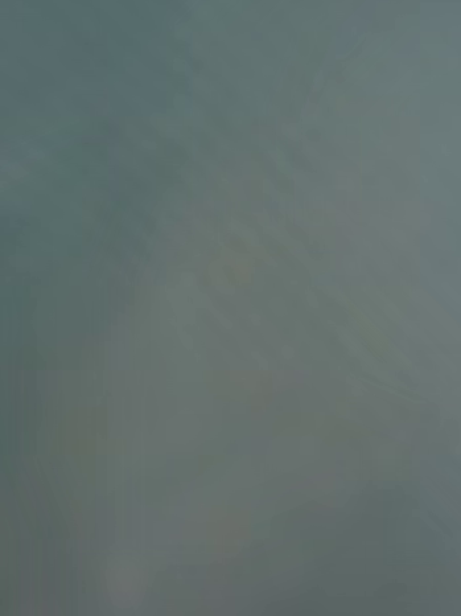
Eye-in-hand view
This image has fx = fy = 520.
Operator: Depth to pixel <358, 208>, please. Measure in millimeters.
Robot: roughly 93 millimeters
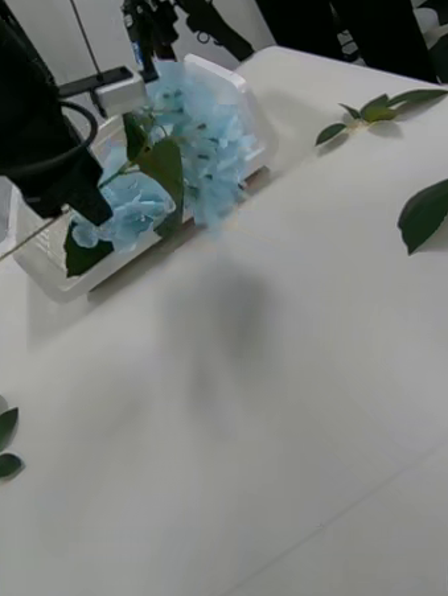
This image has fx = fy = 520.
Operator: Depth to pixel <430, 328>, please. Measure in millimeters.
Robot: roughly 402 millimeters
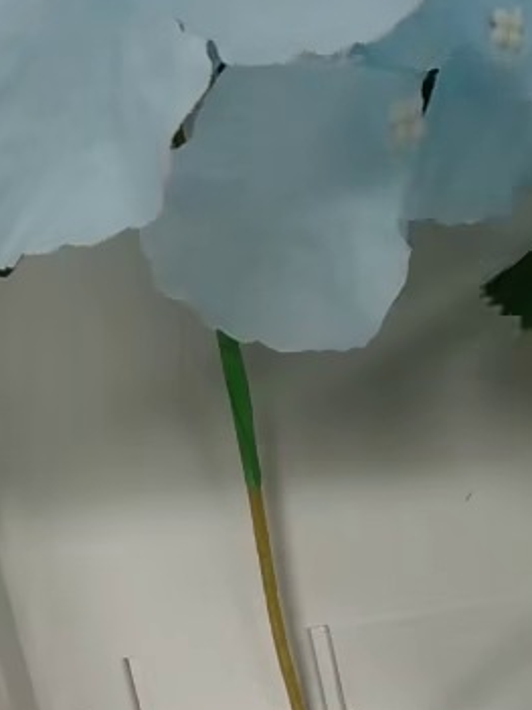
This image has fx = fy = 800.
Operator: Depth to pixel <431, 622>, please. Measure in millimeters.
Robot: roughly 186 millimeters
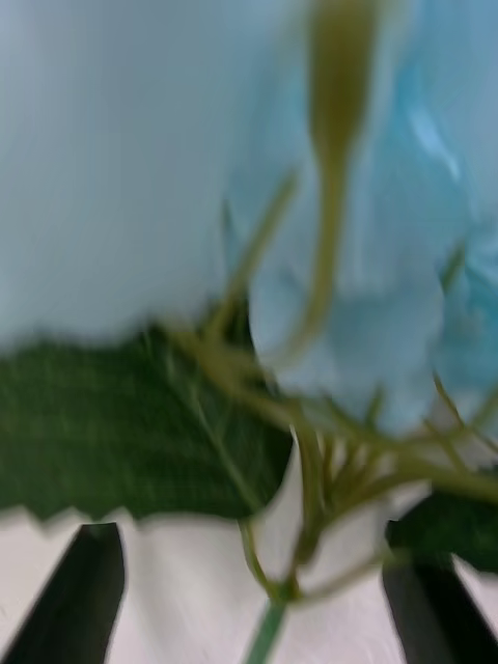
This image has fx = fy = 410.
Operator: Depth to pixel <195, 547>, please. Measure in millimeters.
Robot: roughly 116 millimeters
